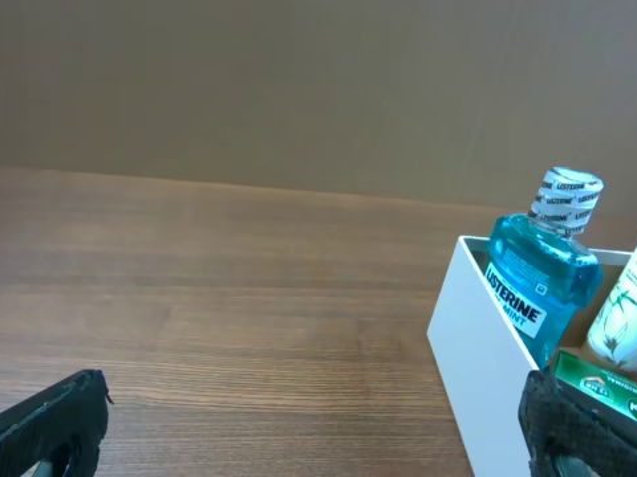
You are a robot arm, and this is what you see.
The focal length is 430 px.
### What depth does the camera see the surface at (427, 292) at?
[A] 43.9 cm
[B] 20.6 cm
A

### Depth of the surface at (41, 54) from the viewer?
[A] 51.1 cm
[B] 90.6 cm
A

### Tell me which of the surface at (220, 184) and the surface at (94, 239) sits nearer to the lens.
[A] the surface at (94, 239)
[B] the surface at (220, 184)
A

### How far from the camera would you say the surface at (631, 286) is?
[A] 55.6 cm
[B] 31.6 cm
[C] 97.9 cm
B

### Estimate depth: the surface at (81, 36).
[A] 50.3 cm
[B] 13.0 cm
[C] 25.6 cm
A

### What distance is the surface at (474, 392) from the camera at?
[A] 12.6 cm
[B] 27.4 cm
B

